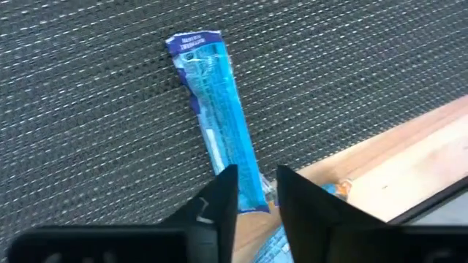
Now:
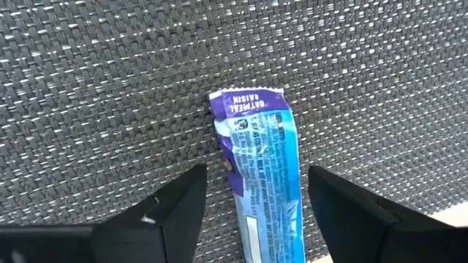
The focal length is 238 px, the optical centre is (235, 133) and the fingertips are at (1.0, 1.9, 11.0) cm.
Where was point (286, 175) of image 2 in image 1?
[225, 88]
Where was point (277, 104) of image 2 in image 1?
[213, 39]
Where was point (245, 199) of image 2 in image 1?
[202, 114]
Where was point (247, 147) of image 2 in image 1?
[195, 72]
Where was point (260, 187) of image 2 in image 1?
[209, 101]
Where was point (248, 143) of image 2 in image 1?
[195, 69]
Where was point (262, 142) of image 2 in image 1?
[204, 65]
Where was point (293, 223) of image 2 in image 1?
[238, 125]
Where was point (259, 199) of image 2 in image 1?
[210, 111]
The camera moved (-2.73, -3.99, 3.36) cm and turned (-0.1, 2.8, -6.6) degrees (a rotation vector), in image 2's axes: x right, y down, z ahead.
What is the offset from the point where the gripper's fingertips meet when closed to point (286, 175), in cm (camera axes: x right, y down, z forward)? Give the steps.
Same point in image 1: (225, 88)
Lens distortion: small
Corrected for the turn = (225, 88) rotated by (0.1, -2.8, 6.6) degrees = (219, 86)
Disparity in y = 86 - 175 = -89 px
Pixels from centre = 86 - 133 = -47 px
Depth = (focal length × move down - pixels from centre × move ahead) / disparity = (238 × (-3.99) - (-47) × 3.36) / (-89) = (-949.62 - (-157.92)) / (-89) = -791.7 / (-89) = 8.9 cm
Right of the camera = (x - centre x) × depth / focal length = (286 - 235) × 8.9 / 238 = 1.9 cm
Down from the camera = (y - centre y) × depth / focal length = (175 - 133) × 8.9 / 238 = 1.6 cm
Offset = (right, down, depth) - fingertips = (1.9, 1.6, 8.9) - (1.0, 1.9, 11.0) = (0.9, -0.3, -2.1) cm
Between the fingers? maybe
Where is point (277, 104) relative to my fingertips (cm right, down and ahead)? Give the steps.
Same point in image 1: (213, 39)
Lens distortion: small
Corrected for the turn = (213, 39) rotated by (0.1, -2.8, 6.6) degrees = (212, 35)
Disparity in y = 35 - 104 = -69 px
Pixels from centre = 35 - 133 = -98 px
Depth = (focal length × move down - pixels from centre × move ahead) / disparity = (238 × (-3.99) - (-98) × 3.36) / (-69) = (-949.62 - (-329.28)) / (-69) = -620.34 / (-69) = 9.0 cm
Right of the camera = (x - centre x) × depth / focal length = (277 - 235) × 9.0 / 238 = 1.6 cm
Down from the camera = (y - centre y) × depth / focal length = (104 - 133) × 9.0 / 238 = -1.1 cm
Offset = (right, down, depth) - fingertips = (1.6, -1.1, 9.0) - (1.0, 1.9, 11.0) = (0.6, -3.0, -2.0) cm
Between the fingers? no
